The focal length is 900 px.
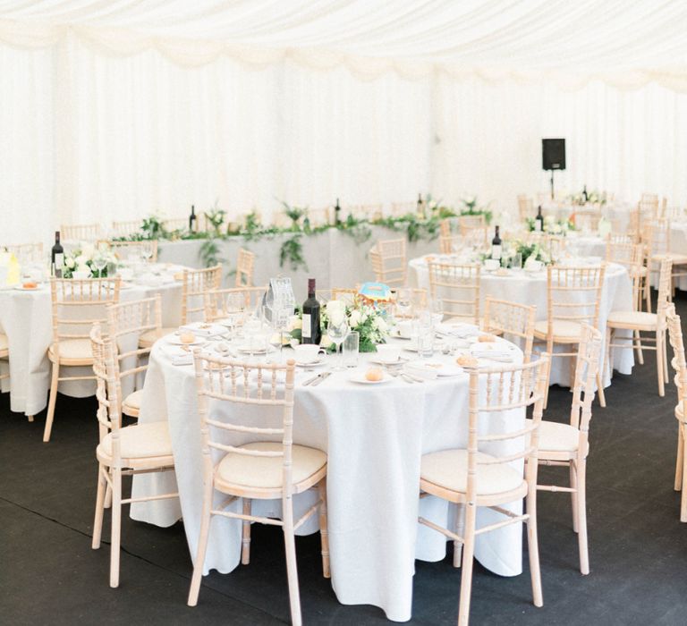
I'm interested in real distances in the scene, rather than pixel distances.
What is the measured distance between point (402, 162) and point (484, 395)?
10790mm

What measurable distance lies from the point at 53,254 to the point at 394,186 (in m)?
8.48

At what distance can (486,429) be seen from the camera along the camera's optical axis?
12.5 ft

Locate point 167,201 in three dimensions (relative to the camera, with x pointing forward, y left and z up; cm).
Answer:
(1167, 228, 144)

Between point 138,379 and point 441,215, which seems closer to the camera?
point 138,379

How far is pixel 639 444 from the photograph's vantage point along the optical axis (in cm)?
554

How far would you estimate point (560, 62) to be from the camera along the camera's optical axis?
12.4 m

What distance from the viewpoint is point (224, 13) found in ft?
28.0

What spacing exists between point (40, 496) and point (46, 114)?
22.2ft

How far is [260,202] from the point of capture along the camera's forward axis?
41.4ft

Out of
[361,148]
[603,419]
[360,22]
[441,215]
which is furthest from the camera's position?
[361,148]

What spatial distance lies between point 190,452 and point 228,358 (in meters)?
0.49

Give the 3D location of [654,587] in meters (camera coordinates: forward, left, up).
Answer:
(3.78, -1.31, -1.15)

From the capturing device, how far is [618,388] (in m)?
6.82

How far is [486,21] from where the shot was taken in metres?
9.00

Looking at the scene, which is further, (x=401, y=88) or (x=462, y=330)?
(x=401, y=88)

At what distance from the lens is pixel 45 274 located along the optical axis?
661cm

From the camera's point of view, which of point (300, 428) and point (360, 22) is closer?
point (300, 428)

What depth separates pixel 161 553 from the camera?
4.10 m

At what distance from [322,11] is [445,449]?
5.60 meters

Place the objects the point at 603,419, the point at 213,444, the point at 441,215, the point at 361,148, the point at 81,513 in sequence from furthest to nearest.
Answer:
the point at 361,148 → the point at 441,215 → the point at 603,419 → the point at 81,513 → the point at 213,444

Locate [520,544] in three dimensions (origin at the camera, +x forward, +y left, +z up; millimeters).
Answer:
(3891, -764, -999)

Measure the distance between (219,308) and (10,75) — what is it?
16.7 feet
